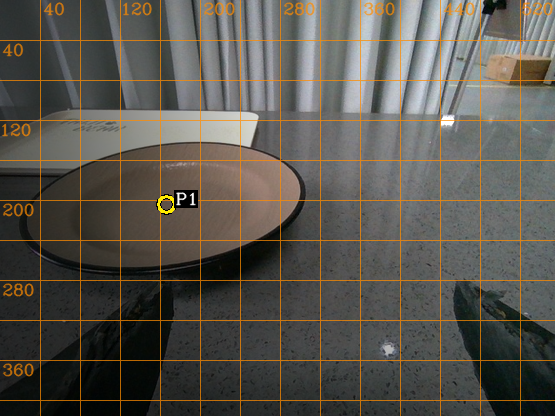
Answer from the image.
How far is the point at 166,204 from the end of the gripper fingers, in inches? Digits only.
10.2
